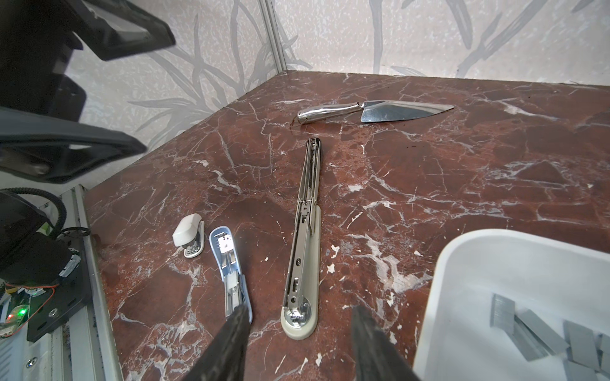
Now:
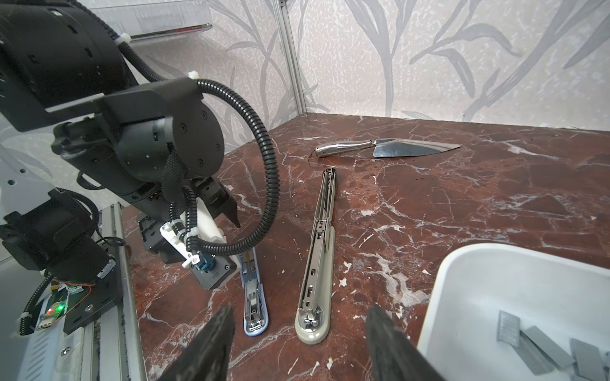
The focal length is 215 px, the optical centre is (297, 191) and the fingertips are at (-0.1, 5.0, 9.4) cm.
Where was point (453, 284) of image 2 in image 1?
[451, 273]
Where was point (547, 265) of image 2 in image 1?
[549, 251]
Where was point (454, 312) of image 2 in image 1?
[448, 298]
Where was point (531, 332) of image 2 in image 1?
[526, 316]
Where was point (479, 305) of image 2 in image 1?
[473, 288]
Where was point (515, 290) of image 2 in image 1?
[512, 275]
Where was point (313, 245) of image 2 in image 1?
[298, 230]
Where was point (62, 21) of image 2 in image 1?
out of view
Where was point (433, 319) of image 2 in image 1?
[435, 312]
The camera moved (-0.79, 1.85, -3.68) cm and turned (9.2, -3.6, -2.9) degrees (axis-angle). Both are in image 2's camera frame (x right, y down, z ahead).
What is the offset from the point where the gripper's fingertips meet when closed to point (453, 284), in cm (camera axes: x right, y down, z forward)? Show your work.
Match in image 1: (451, 273)
Lens distortion: small
Without the rotation = (451, 273) rotated by (-9.2, 3.6, 2.9) degrees = (481, 331)
Disparity in y = 331 − 284 = 47 px
Pixels from centre = 331 − 191 = 140 px
Depth = (focal length × move down − pixels from centre × move ahead) ÷ disparity = (215 × 1.85 − 140 × (-3.68)) ÷ 47 = (397.75 − (-515.2)) ÷ 47 = 912.95 ÷ 47 = 19.4 cm
Right of the camera ≈ 14.2 cm
Down from the camera ≈ 7.9 cm
Offset = (right, down, depth) − fingertips = (14.2, 7.9, 19.4) − (-0.1, 5.0, 9.4) = (14.3, 2.9, 10.0) cm
Between the fingers? no
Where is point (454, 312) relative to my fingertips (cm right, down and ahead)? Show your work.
Match in image 1: (448, 298)
Lens distortion: small
Without the rotation = (448, 298) rotated by (-9.2, 3.6, 2.9) degrees = (480, 362)
Disparity in y = 362 − 312 = 50 px
Pixels from centre = 362 − 191 = 171 px
Depth = (focal length × move down − pixels from centre × move ahead) ÷ disparity = (215 × 1.85 − 171 × (-3.68)) ÷ 50 = (397.75 − (-629.28)) ÷ 50 = 1027.03 ÷ 50 = 20.5 cm
Right of the camera ≈ 15.0 cm
Down from the camera ≈ 10.8 cm
Offset = (right, down, depth) − fingertips = (15.0, 10.8, 20.5) − (-0.1, 5.0, 9.4) = (15.1, 5.8, 11.1) cm
Between the fingers? no
